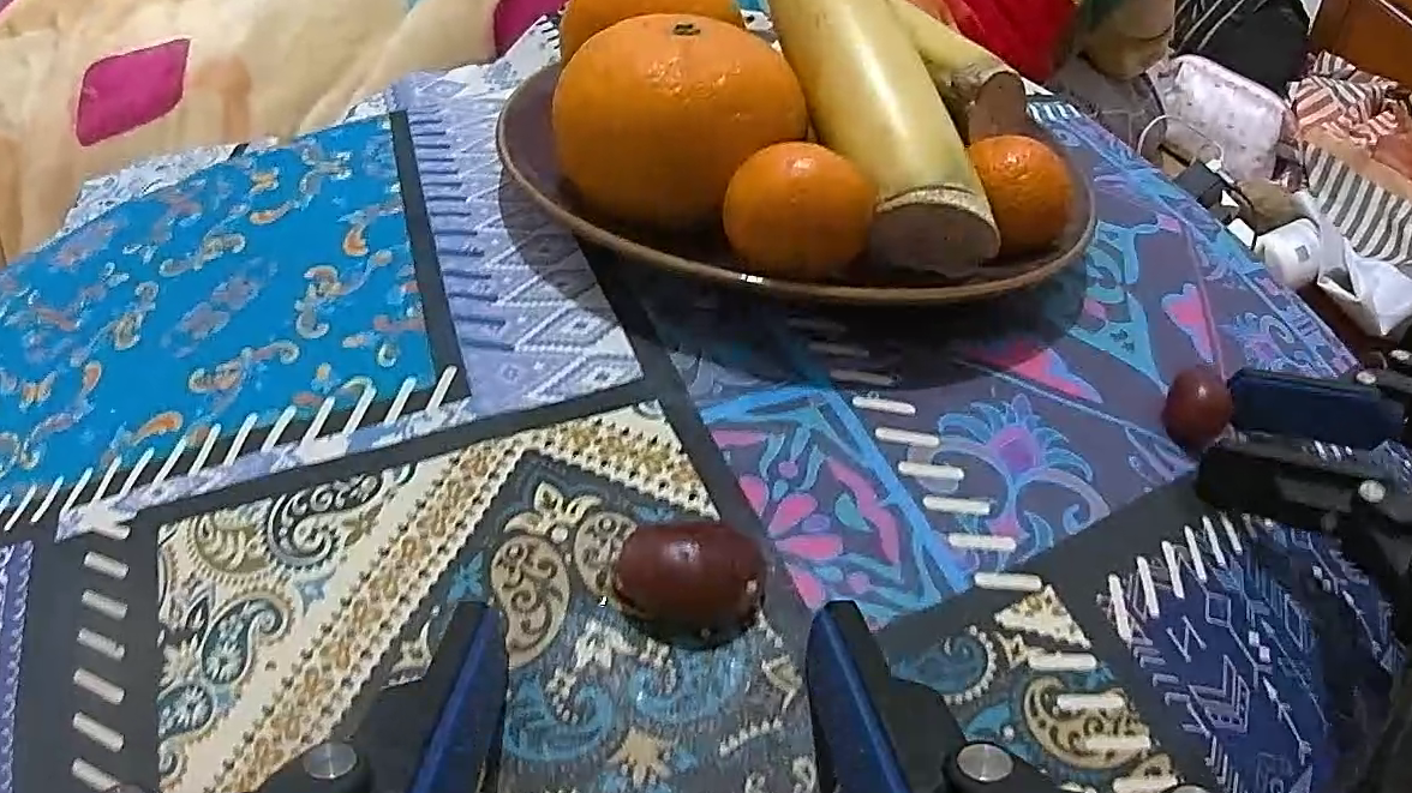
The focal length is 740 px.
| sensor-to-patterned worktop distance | 178 millimetres. |
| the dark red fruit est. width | 26 millimetres. |
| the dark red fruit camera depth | 123 millimetres. |
